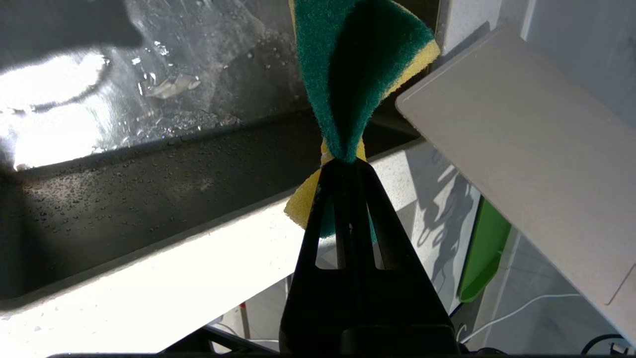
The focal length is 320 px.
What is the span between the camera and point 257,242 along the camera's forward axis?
0.322 metres

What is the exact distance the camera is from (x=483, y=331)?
3.863ft

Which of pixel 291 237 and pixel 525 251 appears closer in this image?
pixel 291 237

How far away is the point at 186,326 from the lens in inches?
11.56

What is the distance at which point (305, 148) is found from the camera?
44.2cm

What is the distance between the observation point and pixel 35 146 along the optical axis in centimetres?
34.3

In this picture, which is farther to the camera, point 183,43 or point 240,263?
point 183,43

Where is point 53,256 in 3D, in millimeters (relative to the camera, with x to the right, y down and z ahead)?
(-203, 55, 246)

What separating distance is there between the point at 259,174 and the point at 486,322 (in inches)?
45.06

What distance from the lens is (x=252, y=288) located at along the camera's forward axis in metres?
0.335

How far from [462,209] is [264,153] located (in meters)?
0.474

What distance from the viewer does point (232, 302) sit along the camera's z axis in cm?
32.2

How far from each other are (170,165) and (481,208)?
2.250ft

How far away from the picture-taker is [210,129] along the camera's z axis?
467 millimetres

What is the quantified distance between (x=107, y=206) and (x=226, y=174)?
0.119 m

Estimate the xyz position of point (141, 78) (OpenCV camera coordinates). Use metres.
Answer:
(-0.215, -0.129, 0.390)

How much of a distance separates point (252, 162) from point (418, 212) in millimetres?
303

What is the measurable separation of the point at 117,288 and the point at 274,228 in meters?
0.143

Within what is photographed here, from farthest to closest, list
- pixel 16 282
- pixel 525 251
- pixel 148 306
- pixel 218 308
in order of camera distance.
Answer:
pixel 525 251 → pixel 218 308 → pixel 148 306 → pixel 16 282

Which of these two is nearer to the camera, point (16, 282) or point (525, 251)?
point (16, 282)

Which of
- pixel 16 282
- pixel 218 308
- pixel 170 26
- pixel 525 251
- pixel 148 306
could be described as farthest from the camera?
pixel 525 251

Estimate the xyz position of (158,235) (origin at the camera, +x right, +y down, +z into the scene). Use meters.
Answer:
(-0.136, 0.043, 0.273)

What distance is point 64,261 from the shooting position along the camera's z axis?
9.53 inches
